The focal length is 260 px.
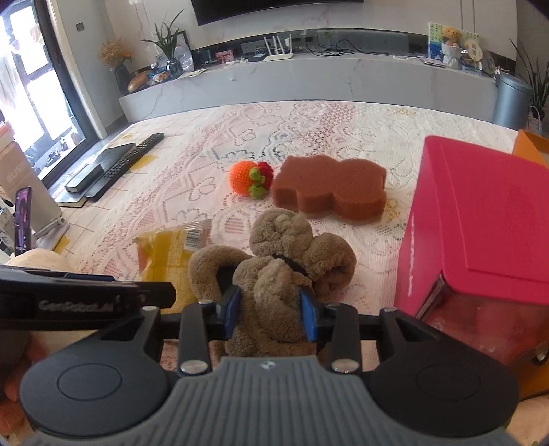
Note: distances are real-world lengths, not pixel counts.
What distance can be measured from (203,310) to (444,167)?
13.8 cm

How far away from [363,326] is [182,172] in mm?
365

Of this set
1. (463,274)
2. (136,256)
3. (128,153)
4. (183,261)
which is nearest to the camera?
(463,274)

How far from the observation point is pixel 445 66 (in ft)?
3.470

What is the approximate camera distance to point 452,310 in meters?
0.089

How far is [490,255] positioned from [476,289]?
19 millimetres

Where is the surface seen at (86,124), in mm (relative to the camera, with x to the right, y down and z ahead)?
(-1902, -1113, 1967)

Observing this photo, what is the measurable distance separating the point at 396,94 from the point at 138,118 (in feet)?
7.331

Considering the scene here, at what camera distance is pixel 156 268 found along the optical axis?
0.699 ft

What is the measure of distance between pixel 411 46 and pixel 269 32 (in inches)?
39.37

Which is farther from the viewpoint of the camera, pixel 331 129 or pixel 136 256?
pixel 331 129

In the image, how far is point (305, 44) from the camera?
1.428 meters

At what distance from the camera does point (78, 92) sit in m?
1.706

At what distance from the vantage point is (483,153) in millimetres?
115

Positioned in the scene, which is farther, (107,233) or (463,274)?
(107,233)

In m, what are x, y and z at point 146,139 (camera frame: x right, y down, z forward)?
(-0.283, -0.211, 0.507)

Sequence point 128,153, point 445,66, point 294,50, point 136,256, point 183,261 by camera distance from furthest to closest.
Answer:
point 294,50 > point 445,66 > point 128,153 > point 136,256 > point 183,261

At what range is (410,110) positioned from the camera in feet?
1.345

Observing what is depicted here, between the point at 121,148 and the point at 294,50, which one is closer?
the point at 121,148

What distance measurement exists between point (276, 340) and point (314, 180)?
0.584 feet

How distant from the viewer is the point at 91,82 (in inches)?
67.90

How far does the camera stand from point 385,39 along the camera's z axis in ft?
4.040

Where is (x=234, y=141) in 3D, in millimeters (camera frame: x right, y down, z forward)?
(-63, -155, 417)
